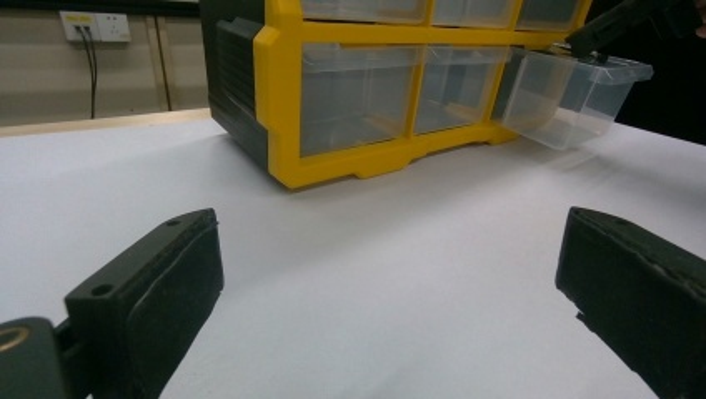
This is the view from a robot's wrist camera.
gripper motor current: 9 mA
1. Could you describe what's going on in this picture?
A yellow and black storage cabinet with clear plastic drawers stands on a white tabletop, and one of its drawers is pulled out with a dark object touching it. Two black gripper fingers reach in from the left and right edges. Behind the table there is a pale wall with an electrical outlet and cables.
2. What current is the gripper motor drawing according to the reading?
The gripper motor is drawing 9 mA.
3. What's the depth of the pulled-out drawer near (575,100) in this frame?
About 0.325 metres from the camera.
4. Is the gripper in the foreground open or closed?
Open
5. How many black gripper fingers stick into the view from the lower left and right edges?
Two
